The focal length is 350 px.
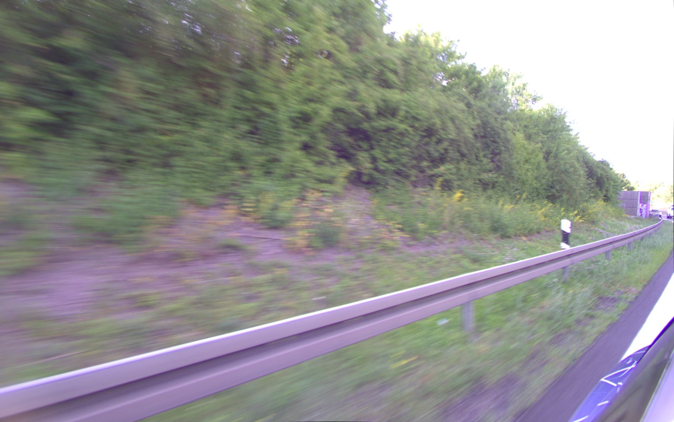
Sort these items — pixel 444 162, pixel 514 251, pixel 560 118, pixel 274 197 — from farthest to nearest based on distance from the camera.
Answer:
pixel 560 118, pixel 444 162, pixel 514 251, pixel 274 197

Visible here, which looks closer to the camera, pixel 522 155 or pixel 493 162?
pixel 493 162

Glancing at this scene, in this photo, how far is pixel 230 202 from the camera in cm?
642

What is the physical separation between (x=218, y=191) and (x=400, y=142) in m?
5.85

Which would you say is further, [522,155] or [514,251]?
[522,155]

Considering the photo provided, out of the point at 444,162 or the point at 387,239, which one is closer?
the point at 387,239

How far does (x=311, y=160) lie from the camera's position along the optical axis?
864cm

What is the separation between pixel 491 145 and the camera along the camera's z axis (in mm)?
13834

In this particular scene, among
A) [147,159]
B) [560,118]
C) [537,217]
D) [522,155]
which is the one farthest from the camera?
[560,118]

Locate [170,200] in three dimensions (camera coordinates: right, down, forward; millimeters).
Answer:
(-2508, -92, 5383)

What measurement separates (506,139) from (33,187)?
14662mm

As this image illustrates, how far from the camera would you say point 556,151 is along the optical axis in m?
19.9

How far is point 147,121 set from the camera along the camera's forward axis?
6.48m

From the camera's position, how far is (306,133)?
326 inches

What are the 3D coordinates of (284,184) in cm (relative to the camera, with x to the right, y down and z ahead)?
(-103, -46, 750)

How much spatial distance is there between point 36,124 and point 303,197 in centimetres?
484

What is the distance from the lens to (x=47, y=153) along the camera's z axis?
4.85m

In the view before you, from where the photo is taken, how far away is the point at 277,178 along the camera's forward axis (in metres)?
7.39

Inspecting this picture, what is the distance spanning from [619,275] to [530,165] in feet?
33.5

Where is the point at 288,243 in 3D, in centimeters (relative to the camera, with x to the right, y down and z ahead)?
(-74, 59, 589)

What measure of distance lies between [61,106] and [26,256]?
2973mm

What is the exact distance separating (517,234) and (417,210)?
5.08 metres

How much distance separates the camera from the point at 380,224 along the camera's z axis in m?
7.87
